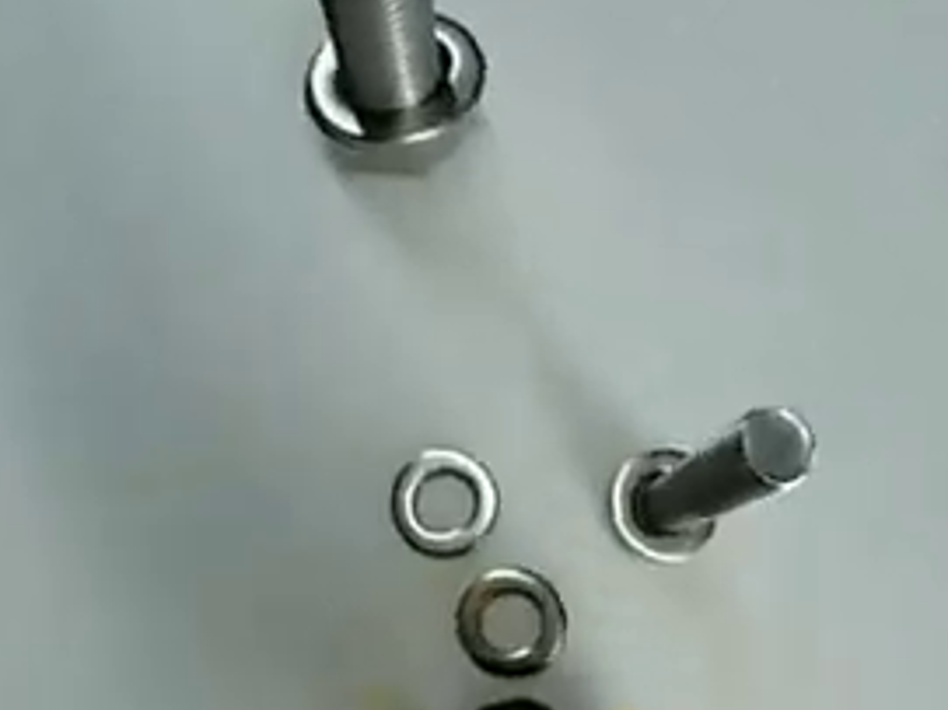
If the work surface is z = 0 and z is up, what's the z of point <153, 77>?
0 mm

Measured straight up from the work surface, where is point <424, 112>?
17 mm

